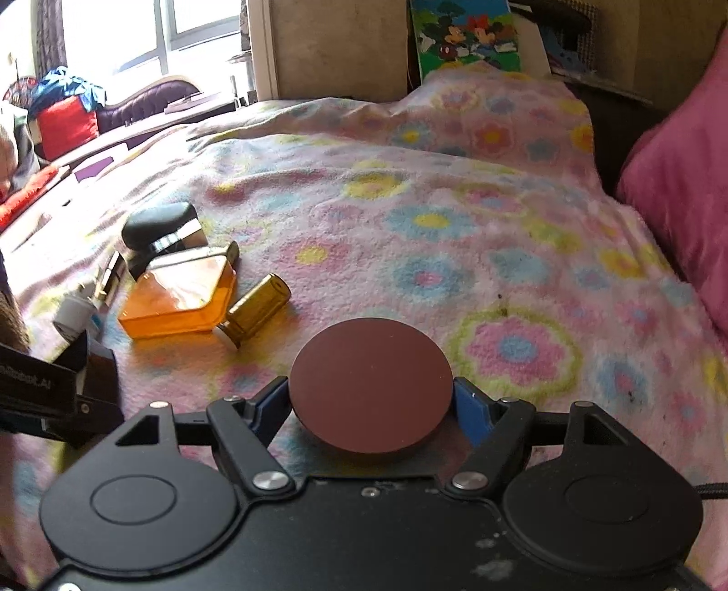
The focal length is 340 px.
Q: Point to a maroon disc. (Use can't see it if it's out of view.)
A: [371, 384]
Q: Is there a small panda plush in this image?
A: Nope.
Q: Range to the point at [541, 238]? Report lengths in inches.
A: It's roughly 10 inches from the lens.
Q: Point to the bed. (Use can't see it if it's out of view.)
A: [455, 227]
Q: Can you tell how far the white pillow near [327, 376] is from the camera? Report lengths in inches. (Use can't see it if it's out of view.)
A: can't see it
